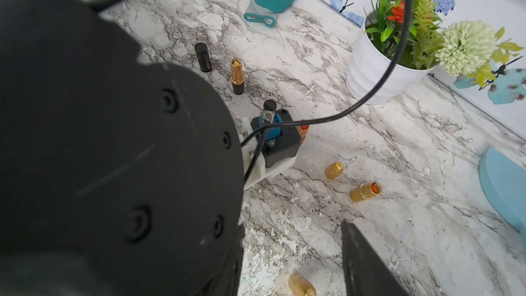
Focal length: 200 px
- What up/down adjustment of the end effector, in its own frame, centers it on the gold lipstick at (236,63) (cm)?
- Up 2.5 centimeters.
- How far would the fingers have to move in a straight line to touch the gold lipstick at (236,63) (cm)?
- 25.7 centimeters.
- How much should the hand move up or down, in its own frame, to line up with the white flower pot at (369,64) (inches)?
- Up 0.9 inches.
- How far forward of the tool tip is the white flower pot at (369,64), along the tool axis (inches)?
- 9.9 inches.
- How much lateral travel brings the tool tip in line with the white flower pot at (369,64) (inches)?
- Right 4.8 inches.
